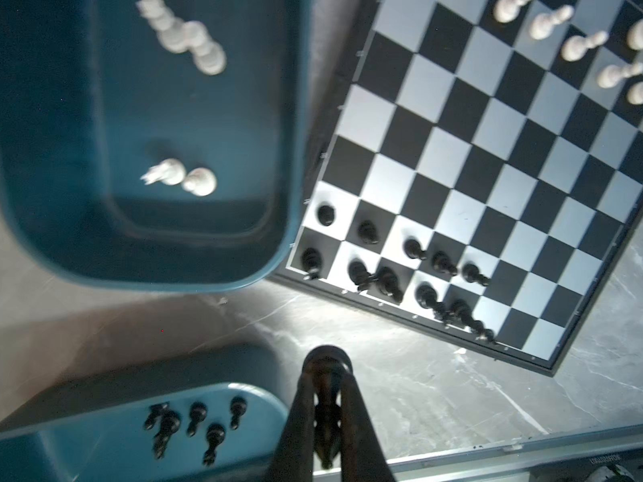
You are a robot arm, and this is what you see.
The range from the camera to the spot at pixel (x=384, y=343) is 27.5cm.
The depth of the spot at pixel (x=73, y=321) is 23.7cm.
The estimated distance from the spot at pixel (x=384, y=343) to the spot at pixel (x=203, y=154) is 23.2cm.
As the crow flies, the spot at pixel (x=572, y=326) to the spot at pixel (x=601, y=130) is 17.7cm.
